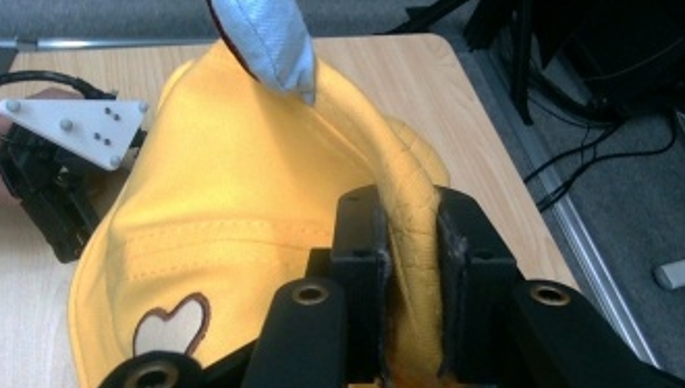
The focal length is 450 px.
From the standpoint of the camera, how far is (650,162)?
1499 mm

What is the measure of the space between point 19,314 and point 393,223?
0.38 meters

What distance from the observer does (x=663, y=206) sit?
141.0 cm

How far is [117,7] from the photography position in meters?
1.37

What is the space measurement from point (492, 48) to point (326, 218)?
1.63 meters

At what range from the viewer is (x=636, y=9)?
1203mm

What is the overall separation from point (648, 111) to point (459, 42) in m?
0.72

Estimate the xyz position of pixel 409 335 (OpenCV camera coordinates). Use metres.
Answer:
(0.013, 0.028, 0.088)

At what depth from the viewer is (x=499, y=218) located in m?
0.50

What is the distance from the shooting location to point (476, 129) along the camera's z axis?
1.831 ft

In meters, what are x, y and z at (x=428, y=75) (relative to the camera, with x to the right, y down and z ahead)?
(0.113, -0.154, 0.587)

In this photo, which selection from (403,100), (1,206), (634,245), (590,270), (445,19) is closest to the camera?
(1,206)

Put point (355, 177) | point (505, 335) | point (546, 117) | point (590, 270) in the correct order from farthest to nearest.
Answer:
point (546, 117) → point (590, 270) → point (355, 177) → point (505, 335)

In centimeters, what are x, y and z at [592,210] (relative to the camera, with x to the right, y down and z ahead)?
(76.3, 5.1, 134.2)

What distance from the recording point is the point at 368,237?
0.08 meters

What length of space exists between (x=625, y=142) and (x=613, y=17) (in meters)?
0.46

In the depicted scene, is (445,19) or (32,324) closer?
(32,324)

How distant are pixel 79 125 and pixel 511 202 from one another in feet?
1.40

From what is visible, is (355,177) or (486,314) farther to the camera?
(355,177)

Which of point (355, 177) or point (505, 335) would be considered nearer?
point (505, 335)

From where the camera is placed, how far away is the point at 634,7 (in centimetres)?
120.6

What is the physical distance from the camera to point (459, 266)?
7.7 cm

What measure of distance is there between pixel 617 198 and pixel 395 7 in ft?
3.17
